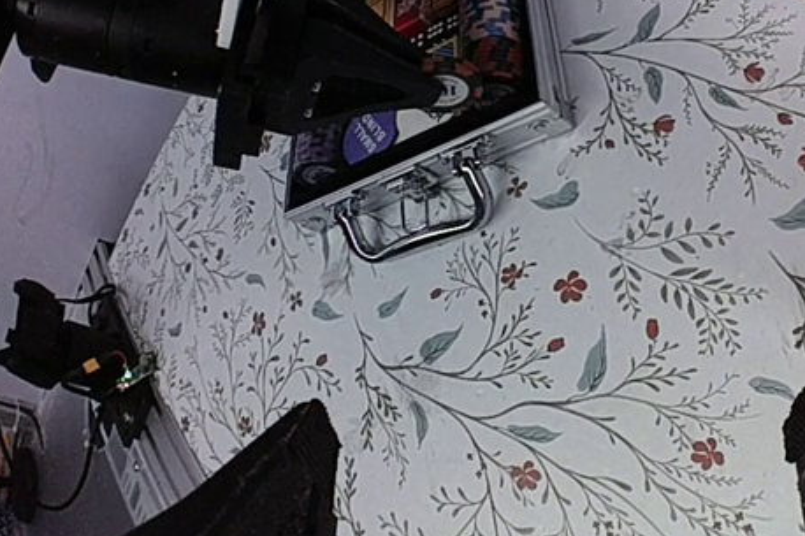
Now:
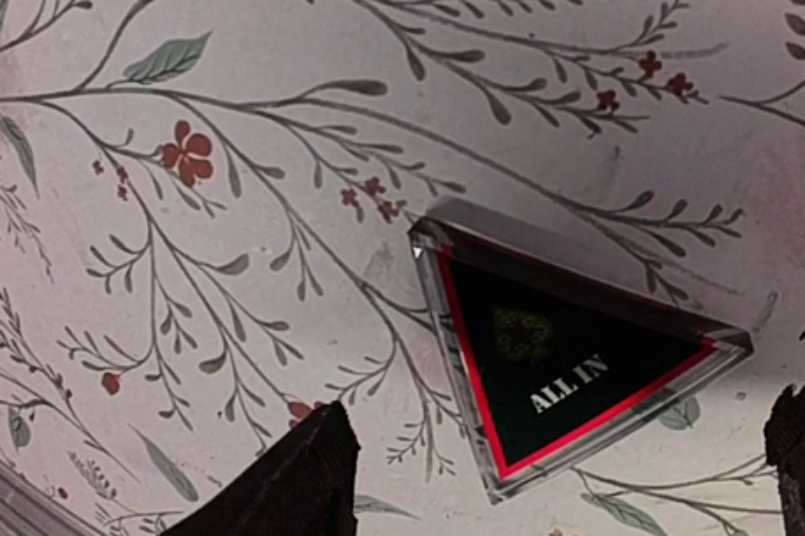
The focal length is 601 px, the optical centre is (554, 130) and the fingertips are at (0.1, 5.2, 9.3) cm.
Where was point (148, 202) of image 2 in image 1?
[492, 485]
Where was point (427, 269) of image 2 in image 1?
out of view
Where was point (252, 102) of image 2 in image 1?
[572, 471]
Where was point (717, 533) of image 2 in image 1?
out of view
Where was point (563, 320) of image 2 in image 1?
out of view
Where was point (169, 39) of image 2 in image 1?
[539, 425]
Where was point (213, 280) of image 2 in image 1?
[509, 533]
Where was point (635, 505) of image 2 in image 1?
out of view
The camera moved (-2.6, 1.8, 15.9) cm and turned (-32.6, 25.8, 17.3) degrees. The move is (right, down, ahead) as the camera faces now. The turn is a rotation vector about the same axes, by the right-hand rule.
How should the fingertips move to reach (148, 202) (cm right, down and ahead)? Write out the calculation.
Match in image 1: (492, 485)
Lens distortion: too large to triangulate
Depth by eye ≈ 12.2 cm
Right of the camera ≈ -9.8 cm
Down from the camera ≈ 1.8 cm
Offset = (right, down, depth) - fingertips = (-9.8, 1.8, 12.2) - (0.1, 5.2, 9.3) = (-9.9, -3.4, 2.9) cm
Between the fingers? no
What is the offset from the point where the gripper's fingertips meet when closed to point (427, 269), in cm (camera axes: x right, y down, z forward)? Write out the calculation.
Match in image 1: out of view, so can't triangulate
Depth by eye ≈ 10.9 cm
Right of the camera = (x - centre x) × depth / focal length = (427 - 554) × 10.9 / 601 = -2.3 cm
Down from the camera = (y - centre y) × depth / focal length = (269 - 130) × 10.9 / 601 = 2.5 cm
Offset = (right, down, depth) - fingertips = (-2.3, 2.5, 10.9) - (0.1, 5.2, 9.3) = (-2.4, -2.7, 1.6) cm
Between the fingers? no
